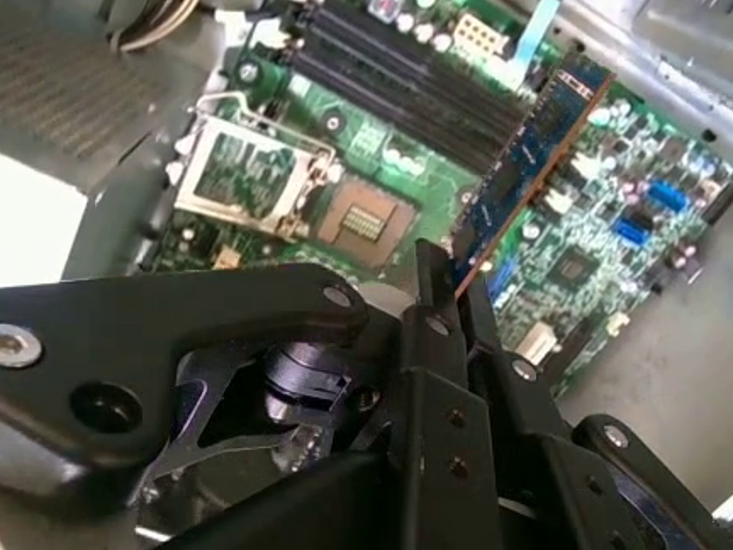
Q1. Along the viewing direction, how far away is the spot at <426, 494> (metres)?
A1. roughly 0.073 m

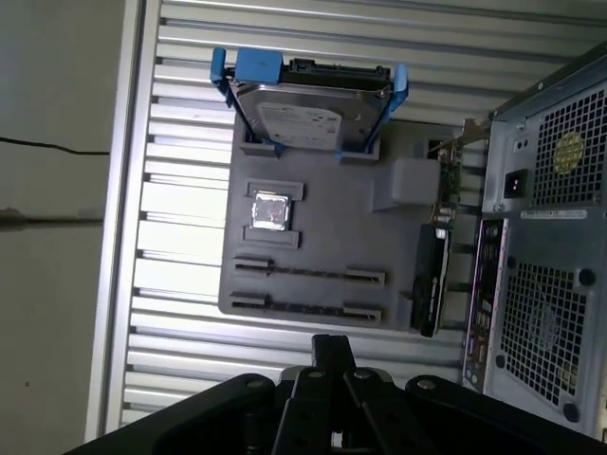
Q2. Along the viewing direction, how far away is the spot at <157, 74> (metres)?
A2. roughly 0.378 m

